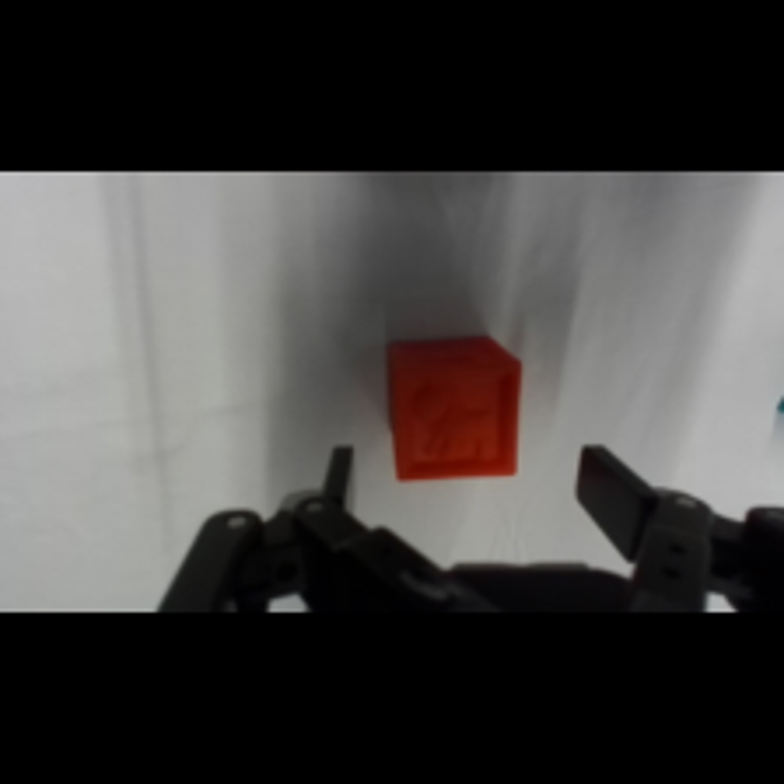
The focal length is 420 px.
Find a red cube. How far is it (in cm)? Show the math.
Pixel: (456, 404)
Endpoints: (393, 407), (516, 407)
Size in the image = 516 - 393 = 123 px
Actual size ≈ 5.2 cm
Depth = focal length * actual size / size in the image = 420 * 5.2 / 123 = 17.8 cm
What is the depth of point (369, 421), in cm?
23.9
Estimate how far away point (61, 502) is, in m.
0.251
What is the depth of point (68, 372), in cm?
22.5
